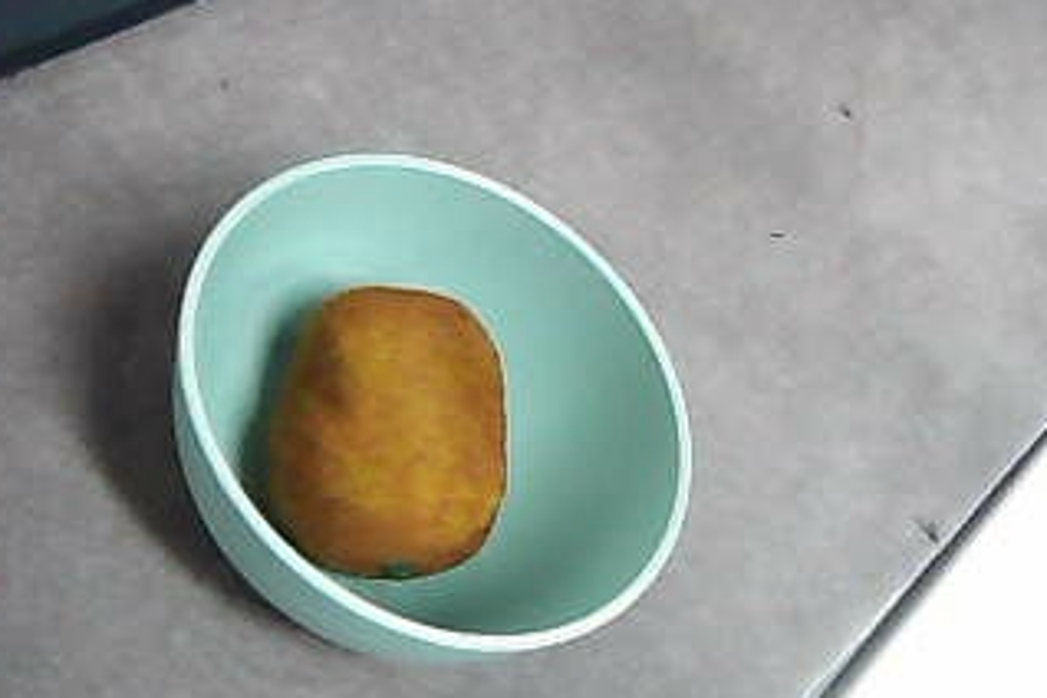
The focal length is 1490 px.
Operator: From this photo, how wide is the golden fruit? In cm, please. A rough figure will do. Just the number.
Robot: 5
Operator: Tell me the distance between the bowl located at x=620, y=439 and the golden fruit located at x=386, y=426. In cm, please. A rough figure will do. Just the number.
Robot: 7
